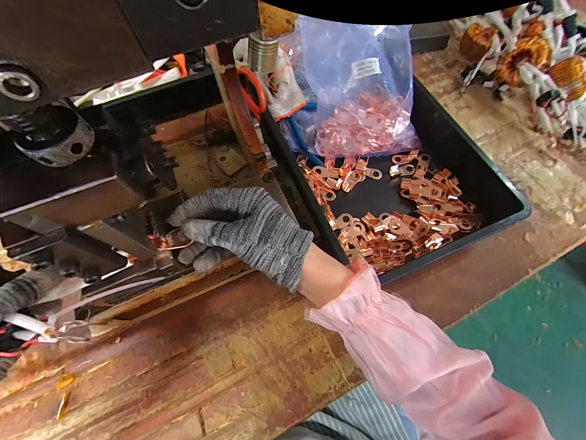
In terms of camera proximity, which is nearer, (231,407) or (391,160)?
(231,407)

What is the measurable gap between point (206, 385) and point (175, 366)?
0.045 meters

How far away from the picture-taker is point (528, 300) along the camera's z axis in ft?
3.226

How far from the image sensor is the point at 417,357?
0.690 feet

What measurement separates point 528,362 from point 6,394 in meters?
1.366

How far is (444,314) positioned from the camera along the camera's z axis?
1.115 feet

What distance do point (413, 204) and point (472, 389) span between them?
9.33 inches

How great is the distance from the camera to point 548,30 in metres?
0.451

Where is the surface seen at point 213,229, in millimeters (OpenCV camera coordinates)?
(-67, 8, 223)

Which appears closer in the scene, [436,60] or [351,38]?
[351,38]

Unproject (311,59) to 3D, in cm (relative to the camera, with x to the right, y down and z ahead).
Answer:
(2.9, -25.0, 41.3)

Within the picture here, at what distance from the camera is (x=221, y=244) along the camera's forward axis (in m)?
0.222

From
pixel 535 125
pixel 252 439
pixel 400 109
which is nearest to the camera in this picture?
pixel 252 439

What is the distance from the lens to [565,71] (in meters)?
0.426

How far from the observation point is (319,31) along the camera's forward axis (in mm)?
420

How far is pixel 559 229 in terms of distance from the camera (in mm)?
386

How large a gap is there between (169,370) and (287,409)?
148mm

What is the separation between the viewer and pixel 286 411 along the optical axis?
11.77 inches

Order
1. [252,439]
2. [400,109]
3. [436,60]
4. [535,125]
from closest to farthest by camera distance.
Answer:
[252,439]
[400,109]
[535,125]
[436,60]

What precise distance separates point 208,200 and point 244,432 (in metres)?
0.259

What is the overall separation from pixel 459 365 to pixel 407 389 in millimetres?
45

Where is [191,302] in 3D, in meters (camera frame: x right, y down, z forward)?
(-0.136, 0.110, 0.353)
